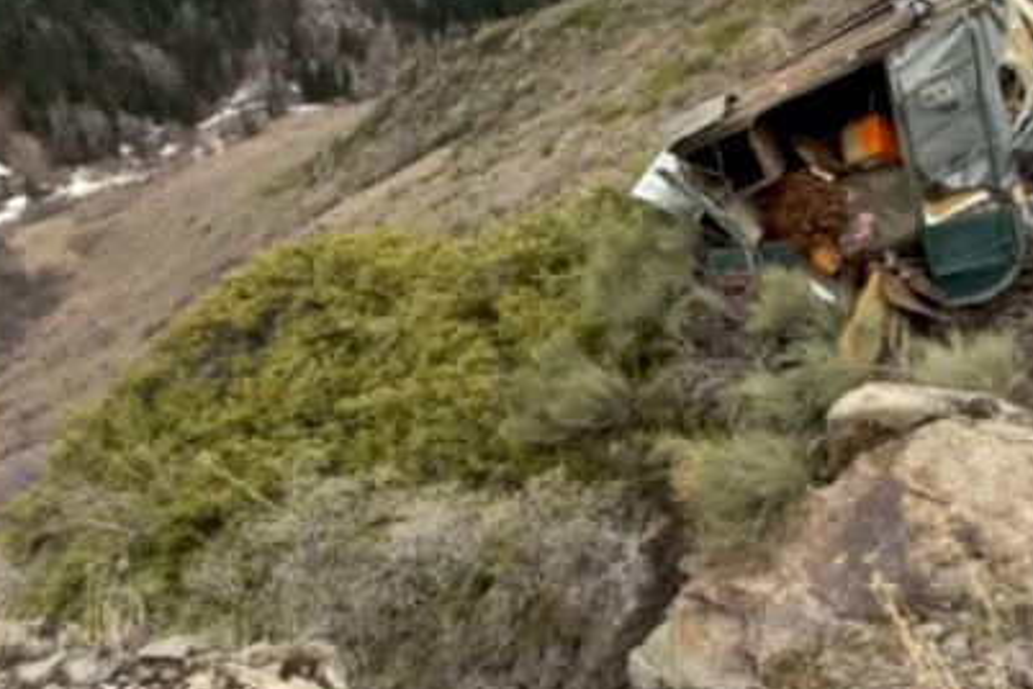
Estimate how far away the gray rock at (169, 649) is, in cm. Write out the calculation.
Edges: (139, 648), (201, 648)
Real size ≈ 22.7 cm
Apparent size = 201 - 139 = 62 px
Focal length ≈ 1190 px
Distance = focal length × real size / apparent size = 1190 × 22.7 / 62 = 435.7 cm
